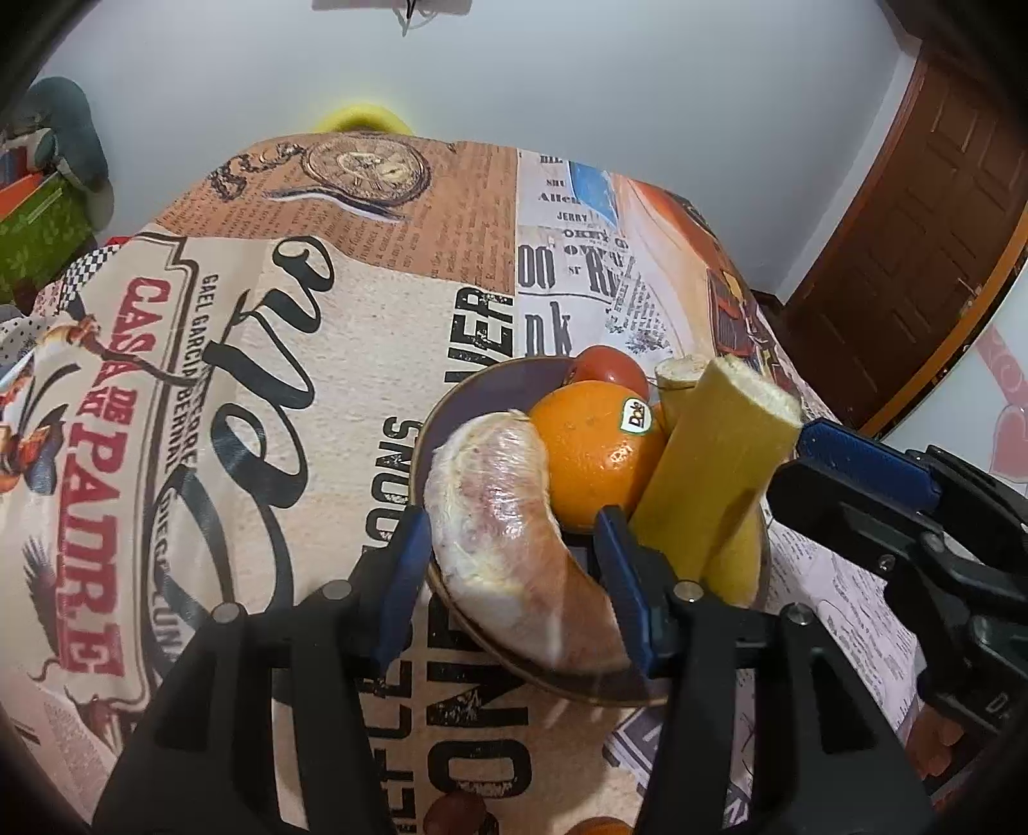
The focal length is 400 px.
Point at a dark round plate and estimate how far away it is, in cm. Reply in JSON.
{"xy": [462, 398], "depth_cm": 19.2}
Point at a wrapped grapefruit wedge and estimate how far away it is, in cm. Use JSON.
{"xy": [503, 533], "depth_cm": 13.0}
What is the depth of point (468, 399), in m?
0.193
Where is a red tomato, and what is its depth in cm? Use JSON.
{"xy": [606, 366], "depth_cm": 19.8}
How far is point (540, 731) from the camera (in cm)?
11.9
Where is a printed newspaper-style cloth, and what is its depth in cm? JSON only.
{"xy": [257, 384], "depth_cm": 17.0}
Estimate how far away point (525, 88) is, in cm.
83.4
